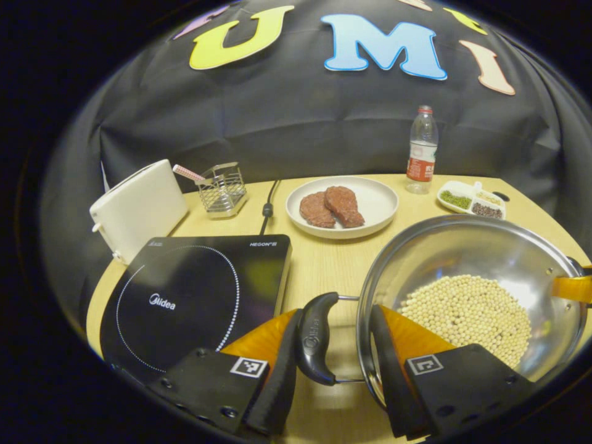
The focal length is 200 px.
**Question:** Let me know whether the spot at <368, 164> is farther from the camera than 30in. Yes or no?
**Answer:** no

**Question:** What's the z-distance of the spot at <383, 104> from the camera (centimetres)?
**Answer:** About 39.8cm from the camera.

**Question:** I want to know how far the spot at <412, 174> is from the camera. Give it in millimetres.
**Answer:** The spot at <412, 174> sits about 367mm away.

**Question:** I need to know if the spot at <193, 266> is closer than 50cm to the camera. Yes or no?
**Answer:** yes

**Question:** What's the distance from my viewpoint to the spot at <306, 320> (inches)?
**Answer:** About 4.6in from the camera.

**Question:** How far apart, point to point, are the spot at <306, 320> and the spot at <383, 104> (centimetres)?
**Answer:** I get 55.9cm.

